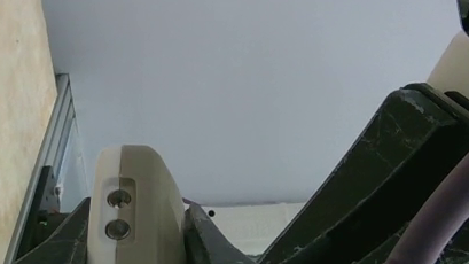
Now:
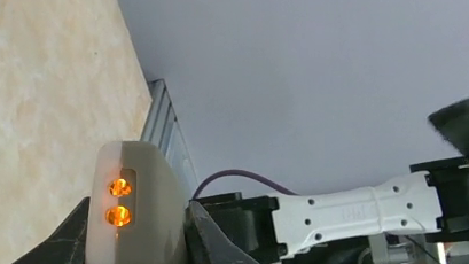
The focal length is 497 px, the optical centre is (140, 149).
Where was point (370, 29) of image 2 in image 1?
[268, 60]
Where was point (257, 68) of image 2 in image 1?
[162, 78]
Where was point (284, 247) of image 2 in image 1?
hidden
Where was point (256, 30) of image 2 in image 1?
[167, 42]
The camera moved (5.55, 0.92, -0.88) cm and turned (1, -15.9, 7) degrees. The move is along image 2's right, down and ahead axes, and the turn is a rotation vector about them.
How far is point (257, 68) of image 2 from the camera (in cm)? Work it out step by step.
Match in image 1: (162, 78)
Lens distortion: small
With the camera's turn undone = (162, 78) rotated by (-1, 15.9, -7) degrees = (296, 73)
Shift in x = 296 - 257 = 39 px
Pixels from centre = 296 - 140 = 156 px
Depth = (focal length × move right - pixels from centre × move ahead) / shift = (497 × 5.55 - 156 × (-0.88)) / 39 = (2758.35 - (-137.28)) / 39 = 2895.63 / 39 = 74.2 cm
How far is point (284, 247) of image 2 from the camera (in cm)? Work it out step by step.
Match in image 1: hidden, so can't triangulate
Depth ≈ 49.0 cm
